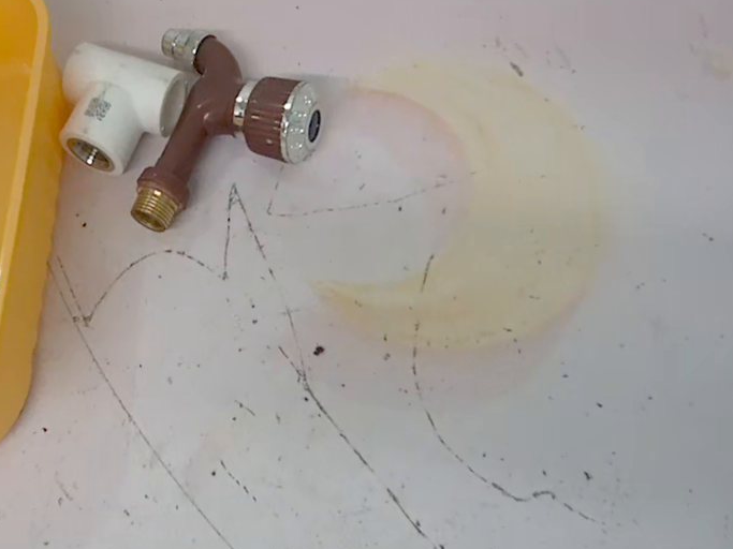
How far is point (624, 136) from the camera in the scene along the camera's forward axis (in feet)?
1.240

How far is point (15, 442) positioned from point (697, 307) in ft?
0.993

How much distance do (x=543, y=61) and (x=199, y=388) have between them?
23.3cm

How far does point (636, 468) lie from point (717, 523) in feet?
0.097

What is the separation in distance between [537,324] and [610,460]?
0.185ft

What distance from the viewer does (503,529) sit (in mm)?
309

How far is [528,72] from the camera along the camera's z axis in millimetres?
393

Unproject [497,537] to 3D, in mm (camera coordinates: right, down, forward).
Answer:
(45, 94, 308)

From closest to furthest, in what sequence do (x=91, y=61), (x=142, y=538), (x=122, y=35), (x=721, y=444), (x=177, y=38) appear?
(x=142, y=538)
(x=721, y=444)
(x=91, y=61)
(x=177, y=38)
(x=122, y=35)

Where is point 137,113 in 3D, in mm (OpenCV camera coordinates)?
(-118, -78, 352)

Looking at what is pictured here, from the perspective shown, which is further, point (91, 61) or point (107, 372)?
point (91, 61)

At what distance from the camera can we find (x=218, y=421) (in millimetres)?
321

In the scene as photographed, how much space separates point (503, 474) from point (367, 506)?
0.182 ft

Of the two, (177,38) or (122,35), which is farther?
(122,35)

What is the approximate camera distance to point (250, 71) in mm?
395

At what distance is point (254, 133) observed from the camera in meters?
0.347

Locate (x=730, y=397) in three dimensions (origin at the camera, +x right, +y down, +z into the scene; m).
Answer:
(0.135, 0.043, 0.332)

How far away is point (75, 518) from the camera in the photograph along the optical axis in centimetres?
30.3

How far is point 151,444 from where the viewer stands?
31.7 centimetres

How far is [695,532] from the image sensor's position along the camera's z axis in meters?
0.312

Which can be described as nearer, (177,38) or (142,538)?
(142,538)

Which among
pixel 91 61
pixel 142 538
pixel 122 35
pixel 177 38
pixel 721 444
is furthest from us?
pixel 122 35

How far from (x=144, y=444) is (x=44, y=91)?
0.533 feet
